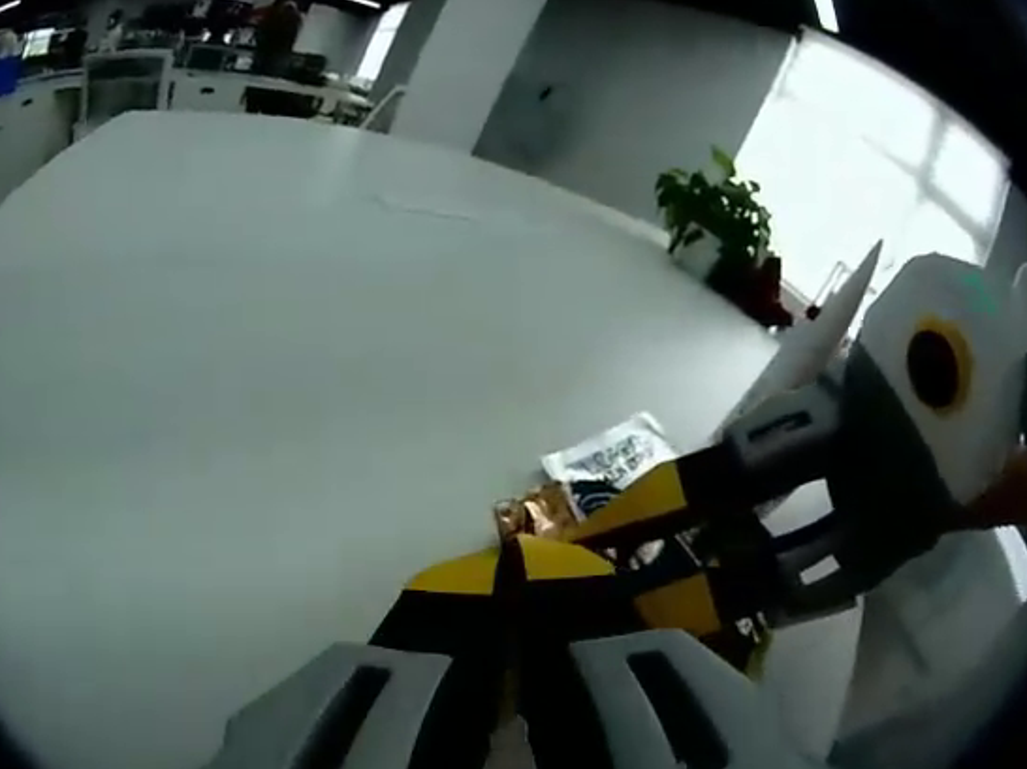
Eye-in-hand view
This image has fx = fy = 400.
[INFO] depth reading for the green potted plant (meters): 0.875
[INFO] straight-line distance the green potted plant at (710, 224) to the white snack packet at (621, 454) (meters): 0.907
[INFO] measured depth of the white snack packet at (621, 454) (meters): 0.210
